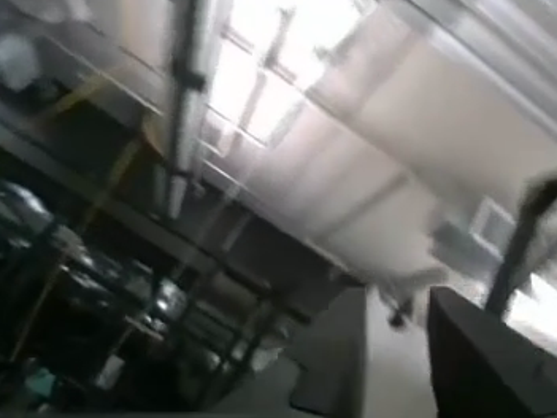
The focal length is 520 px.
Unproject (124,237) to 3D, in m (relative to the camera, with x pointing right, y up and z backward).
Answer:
(-1.265, -0.243, -4.543)

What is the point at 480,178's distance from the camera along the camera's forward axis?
279.8 cm

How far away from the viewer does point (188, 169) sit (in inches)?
132.26

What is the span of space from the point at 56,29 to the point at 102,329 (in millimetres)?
2263

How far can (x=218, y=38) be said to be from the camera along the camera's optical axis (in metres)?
2.146

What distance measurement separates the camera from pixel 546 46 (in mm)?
1581

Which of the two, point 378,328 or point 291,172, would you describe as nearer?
point 291,172

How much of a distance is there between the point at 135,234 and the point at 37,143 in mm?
1104

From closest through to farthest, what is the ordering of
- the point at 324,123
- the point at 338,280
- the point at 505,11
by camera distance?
1. the point at 505,11
2. the point at 324,123
3. the point at 338,280

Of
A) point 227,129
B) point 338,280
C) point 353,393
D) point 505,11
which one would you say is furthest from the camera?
point 338,280

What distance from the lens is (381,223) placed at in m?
3.709

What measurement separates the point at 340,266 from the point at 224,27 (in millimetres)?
3049

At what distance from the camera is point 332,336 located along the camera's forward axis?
3.09 inches

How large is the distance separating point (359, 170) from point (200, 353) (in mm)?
2140

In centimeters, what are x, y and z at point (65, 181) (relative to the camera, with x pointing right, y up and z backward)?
(-174.2, 22.0, -458.7)

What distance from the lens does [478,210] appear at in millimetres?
2964

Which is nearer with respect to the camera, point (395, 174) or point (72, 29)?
point (395, 174)

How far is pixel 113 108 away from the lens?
4.734 m

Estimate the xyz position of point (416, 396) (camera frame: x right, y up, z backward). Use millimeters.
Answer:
(1279, -1741, -4599)

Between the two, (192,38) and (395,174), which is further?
(395,174)

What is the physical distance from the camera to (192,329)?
4.420m

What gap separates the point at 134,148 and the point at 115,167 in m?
0.236

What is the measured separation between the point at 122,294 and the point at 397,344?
2.449 metres
